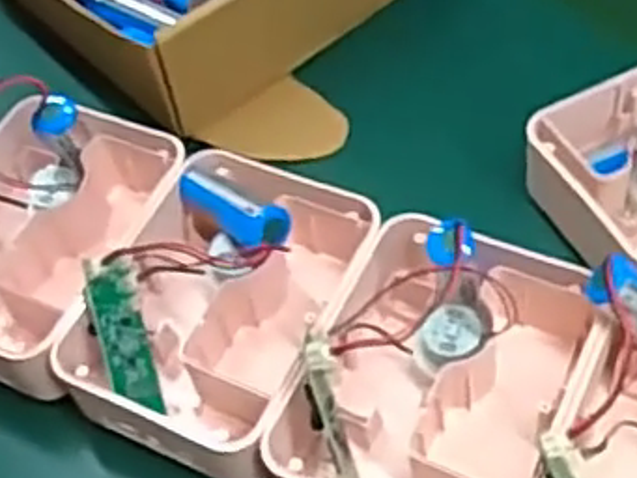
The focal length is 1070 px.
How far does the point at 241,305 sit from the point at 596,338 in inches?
5.90

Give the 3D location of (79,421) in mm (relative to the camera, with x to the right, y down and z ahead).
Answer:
(-102, 77, 460)

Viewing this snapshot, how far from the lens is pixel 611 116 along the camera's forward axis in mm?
495

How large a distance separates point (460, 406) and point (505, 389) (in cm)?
2.1

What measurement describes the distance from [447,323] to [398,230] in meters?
0.050

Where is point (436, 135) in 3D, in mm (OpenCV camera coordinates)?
(59, -53, 539)

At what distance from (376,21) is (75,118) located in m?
0.188

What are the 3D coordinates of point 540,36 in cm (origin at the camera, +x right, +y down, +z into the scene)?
(12.1, -11.0, 57.8)

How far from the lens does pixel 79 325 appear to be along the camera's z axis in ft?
1.449

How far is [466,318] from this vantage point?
427mm

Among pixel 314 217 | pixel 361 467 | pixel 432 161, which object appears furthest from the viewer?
pixel 432 161

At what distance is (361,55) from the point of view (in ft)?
1.876

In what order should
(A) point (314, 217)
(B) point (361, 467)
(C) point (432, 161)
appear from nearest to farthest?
(B) point (361, 467) → (A) point (314, 217) → (C) point (432, 161)

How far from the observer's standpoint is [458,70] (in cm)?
56.4

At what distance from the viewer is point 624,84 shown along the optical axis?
0.491m

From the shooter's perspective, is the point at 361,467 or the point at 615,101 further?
the point at 615,101

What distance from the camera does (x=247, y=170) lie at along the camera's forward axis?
1.589 ft

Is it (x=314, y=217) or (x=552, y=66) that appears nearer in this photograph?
(x=314, y=217)

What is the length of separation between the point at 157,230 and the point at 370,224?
9.7 centimetres

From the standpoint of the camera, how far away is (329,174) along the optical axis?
52.1 centimetres

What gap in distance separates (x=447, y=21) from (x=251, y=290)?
0.678 feet

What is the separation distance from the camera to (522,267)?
0.431 m
